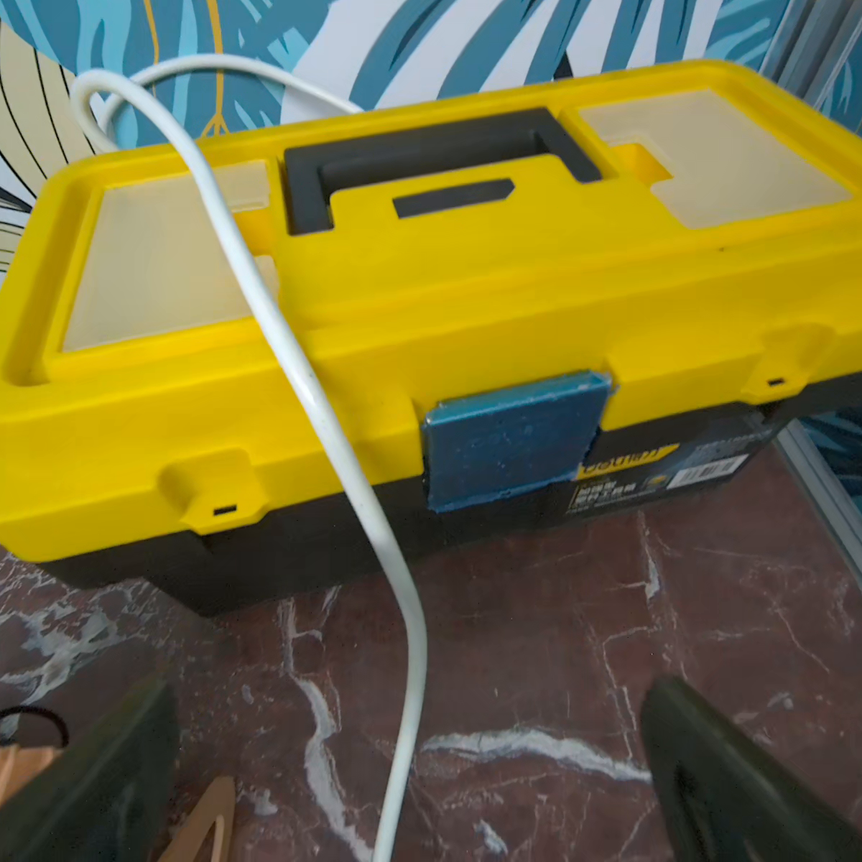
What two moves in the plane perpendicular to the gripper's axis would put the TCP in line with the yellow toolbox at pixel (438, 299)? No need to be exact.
It's 1 cm right and 5 cm up.
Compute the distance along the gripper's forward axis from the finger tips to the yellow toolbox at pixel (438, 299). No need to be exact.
10 cm from the fingertips.
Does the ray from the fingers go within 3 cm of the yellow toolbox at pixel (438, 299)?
no
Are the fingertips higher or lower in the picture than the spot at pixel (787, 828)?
In the picture, the fingertips appear higher than the spot at pixel (787, 828).
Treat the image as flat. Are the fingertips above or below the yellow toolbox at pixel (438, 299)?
In the image, the fingertips are below the yellow toolbox at pixel (438, 299).
